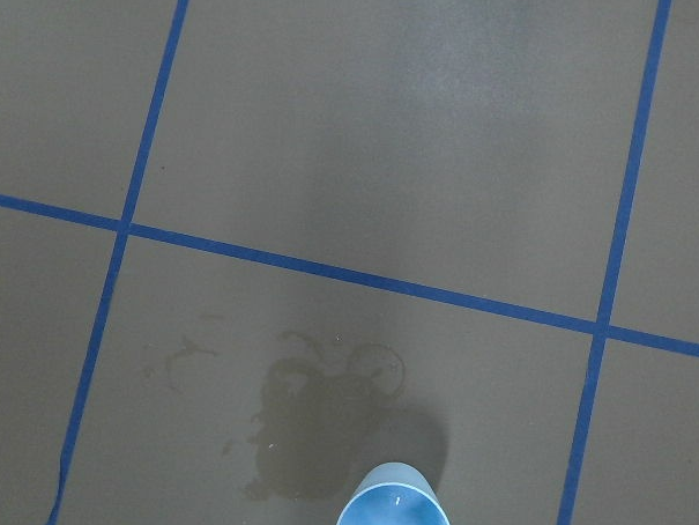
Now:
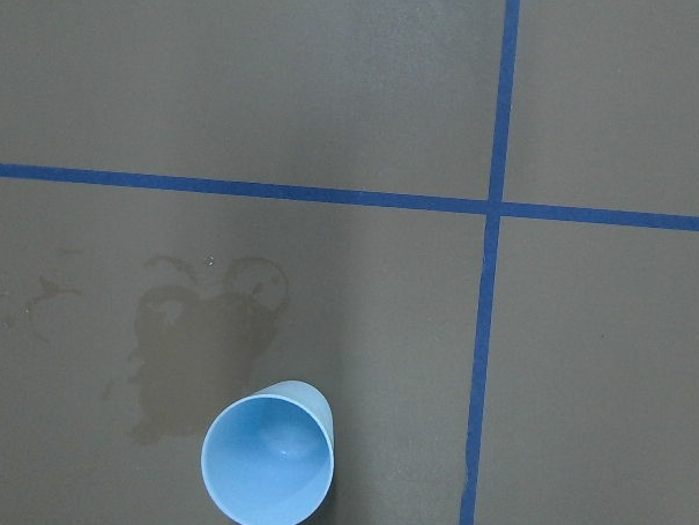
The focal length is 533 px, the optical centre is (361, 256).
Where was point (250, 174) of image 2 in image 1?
[382, 269]
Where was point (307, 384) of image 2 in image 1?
[414, 468]
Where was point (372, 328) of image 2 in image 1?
[477, 424]
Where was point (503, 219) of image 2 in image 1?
[608, 341]
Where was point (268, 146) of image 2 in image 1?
[402, 247]
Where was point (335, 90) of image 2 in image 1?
[468, 206]
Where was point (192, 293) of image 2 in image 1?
[316, 368]
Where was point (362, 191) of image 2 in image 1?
[481, 298]
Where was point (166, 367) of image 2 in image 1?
[284, 432]
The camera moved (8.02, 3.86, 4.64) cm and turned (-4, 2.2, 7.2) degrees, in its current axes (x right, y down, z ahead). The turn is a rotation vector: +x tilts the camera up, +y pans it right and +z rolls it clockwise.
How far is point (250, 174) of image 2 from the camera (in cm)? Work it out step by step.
Same point in image 1: (382, 269)
Lens distortion: small
Corrected for the turn = (382, 269) rotated by (4, -2.2, -7.2) degrees = (361, 230)
Shift in x = 361 - 250 = 111 px
Pixels from centre = 361 - 361 = 0 px
Depth = (focal length * move right - pixels from centre * move ahead) / shift = (533 * 8.02 - 0 * 4.64) / 111 = (4274.66 - 0) / 111 = 4274.66 / 111 = 38.5 cm
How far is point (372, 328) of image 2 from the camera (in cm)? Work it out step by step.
Same point in image 1: (477, 424)
Lens distortion: small
Corrected for the turn = (477, 424) rotated by (4, -2.2, -7.2) degrees = (471, 369)
Shift in x = 471 - 372 = 99 px
Pixels from centre = 471 - 361 = 110 px
Depth = (focal length * move right - pixels from centre * move ahead) / shift = (533 * 8.02 - 110 * 4.64) / 99 = (4274.66 - 510.4) / 99 = 3764.26 / 99 = 38.0 cm
